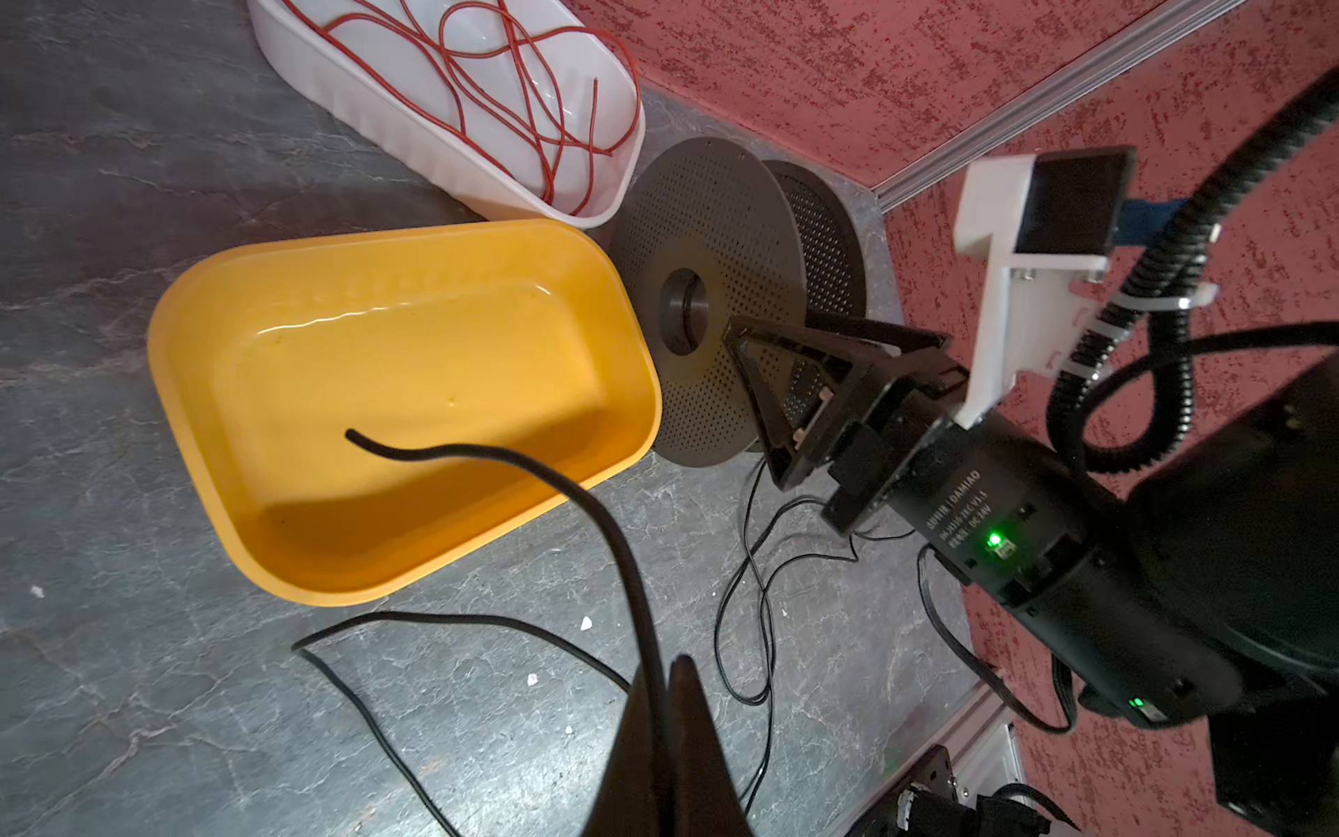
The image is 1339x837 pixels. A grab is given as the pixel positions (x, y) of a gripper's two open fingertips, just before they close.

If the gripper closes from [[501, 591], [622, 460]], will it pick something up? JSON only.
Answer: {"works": true}

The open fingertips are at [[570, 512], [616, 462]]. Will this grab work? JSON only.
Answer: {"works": false, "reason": "finger_hits_object"}

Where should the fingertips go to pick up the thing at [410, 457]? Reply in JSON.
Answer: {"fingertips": [[529, 446], [606, 542]]}

